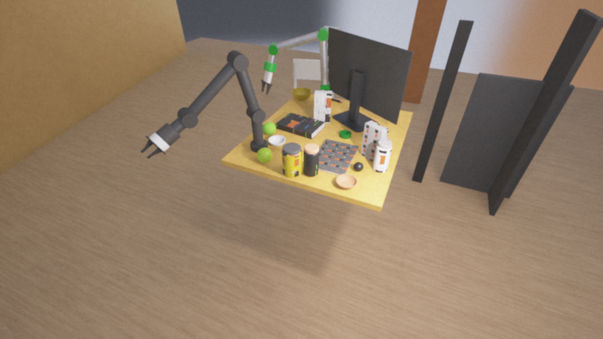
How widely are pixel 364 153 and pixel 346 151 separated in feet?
0.281

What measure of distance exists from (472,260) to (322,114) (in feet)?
4.830

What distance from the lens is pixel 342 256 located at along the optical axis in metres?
2.048

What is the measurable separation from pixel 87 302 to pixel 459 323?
2204mm

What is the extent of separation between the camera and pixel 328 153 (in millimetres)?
1370

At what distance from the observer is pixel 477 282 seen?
1.892m

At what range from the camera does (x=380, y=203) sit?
3.670ft

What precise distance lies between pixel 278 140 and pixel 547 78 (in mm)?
1860

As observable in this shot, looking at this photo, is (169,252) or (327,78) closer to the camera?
(327,78)

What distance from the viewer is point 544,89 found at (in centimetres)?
193.6

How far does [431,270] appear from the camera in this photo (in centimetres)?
196.5

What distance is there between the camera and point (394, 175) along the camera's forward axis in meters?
2.772

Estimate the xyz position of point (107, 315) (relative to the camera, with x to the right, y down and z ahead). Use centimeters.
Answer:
(-113.2, 85.3, 171.7)

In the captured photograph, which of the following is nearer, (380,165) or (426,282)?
(380,165)

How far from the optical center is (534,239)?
2174mm

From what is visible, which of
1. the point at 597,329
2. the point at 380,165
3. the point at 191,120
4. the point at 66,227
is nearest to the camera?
the point at 191,120

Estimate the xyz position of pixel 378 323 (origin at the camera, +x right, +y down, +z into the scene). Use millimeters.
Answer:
(441, 883, 1685)
